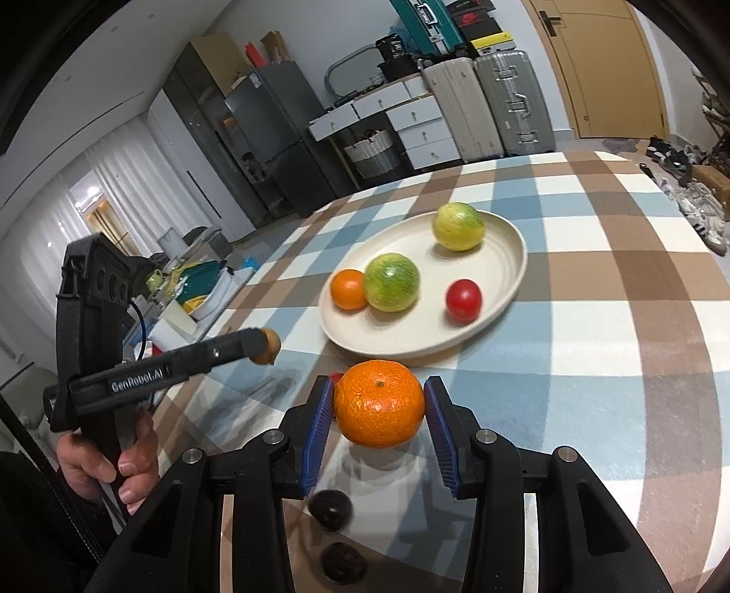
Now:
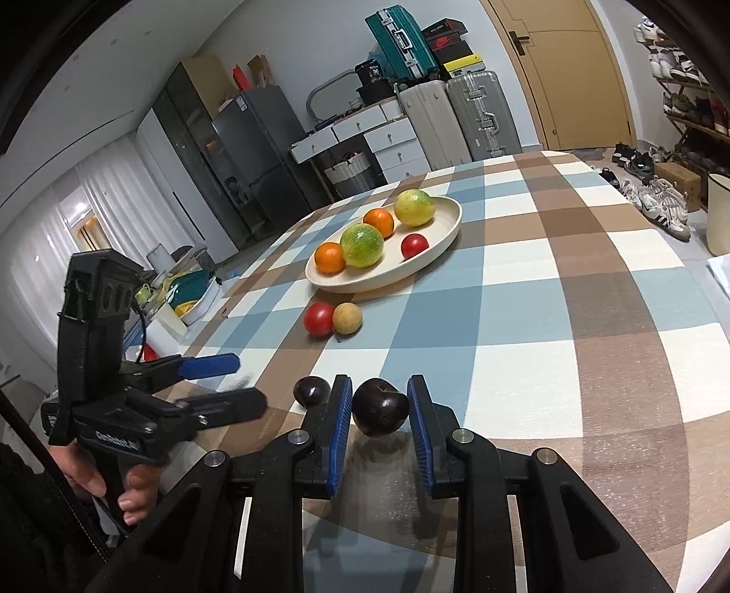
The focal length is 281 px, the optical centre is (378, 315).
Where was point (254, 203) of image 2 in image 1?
[271, 181]
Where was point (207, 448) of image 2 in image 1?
hidden
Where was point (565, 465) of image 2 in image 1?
on the gripper
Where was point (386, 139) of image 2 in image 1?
[410, 117]
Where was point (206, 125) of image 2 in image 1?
[220, 103]
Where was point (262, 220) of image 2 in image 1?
[280, 197]
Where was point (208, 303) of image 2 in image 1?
[219, 297]
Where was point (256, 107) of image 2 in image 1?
[271, 84]
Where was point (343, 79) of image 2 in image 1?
[363, 54]
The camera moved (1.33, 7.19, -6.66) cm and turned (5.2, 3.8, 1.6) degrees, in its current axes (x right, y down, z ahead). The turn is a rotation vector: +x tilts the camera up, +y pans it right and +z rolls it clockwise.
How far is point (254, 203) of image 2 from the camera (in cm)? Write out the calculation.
In image 1: (271, 181)
Lens distortion: too large to triangulate
Depth ≈ 254.2 cm
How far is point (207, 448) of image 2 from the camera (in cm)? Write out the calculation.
In image 1: hidden, so can't triangulate
Depth ≈ 20.3 cm
